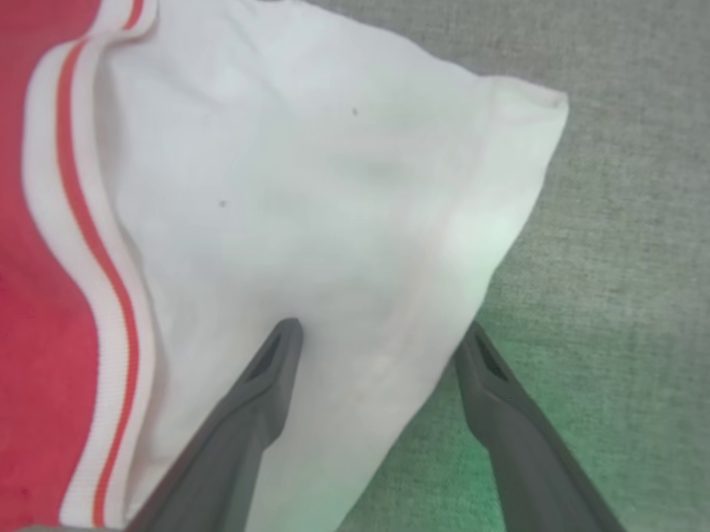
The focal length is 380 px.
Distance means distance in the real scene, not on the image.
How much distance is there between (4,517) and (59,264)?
0.237 ft

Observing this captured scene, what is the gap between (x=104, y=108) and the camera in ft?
0.330

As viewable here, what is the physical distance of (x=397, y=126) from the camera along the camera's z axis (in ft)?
0.318

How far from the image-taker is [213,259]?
3.83 inches

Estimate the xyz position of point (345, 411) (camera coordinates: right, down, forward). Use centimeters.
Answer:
(-0.2, 3.8, 9.7)

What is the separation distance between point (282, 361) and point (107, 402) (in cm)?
5.1

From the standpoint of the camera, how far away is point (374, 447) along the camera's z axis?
9.8cm

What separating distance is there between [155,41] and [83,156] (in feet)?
0.123

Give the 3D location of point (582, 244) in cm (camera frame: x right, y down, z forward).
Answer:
(5.9, -0.6, 9.5)

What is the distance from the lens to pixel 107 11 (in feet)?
0.343

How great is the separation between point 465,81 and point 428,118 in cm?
1.6

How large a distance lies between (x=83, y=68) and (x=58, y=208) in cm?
3.8

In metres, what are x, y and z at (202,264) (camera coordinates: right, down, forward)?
(-0.039, 0.000, 0.098)

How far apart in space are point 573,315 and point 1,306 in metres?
0.150

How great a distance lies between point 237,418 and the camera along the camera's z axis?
0.073 metres

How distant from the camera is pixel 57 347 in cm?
9.9

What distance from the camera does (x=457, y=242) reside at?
0.092 metres

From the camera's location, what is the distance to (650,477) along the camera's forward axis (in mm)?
93
